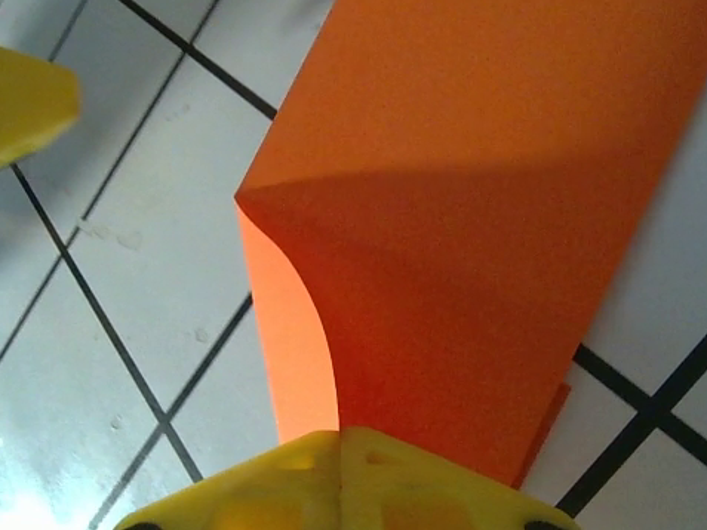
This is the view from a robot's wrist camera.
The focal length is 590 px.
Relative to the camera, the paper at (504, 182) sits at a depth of 13.9 cm.
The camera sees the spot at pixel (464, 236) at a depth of 14.1 cm.
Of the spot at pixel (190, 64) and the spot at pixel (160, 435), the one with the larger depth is the spot at pixel (190, 64).
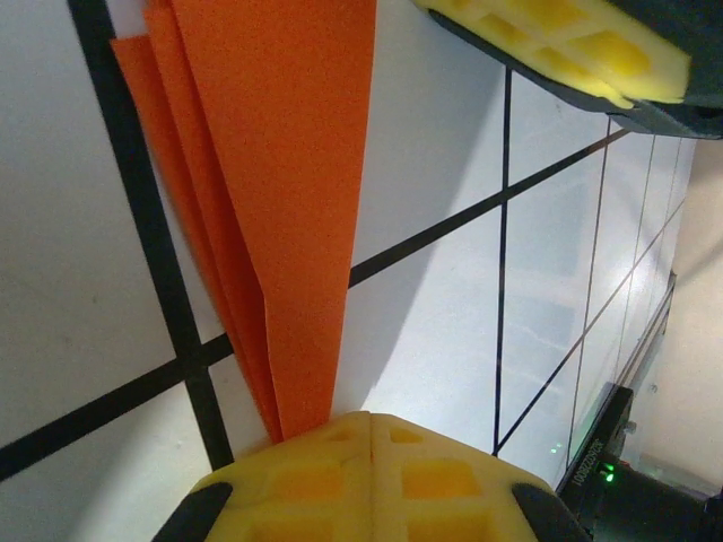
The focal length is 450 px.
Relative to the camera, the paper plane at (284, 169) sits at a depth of 6.7 cm.
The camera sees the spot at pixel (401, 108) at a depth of 8.8 cm.
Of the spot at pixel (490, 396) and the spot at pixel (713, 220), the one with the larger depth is the spot at pixel (713, 220).
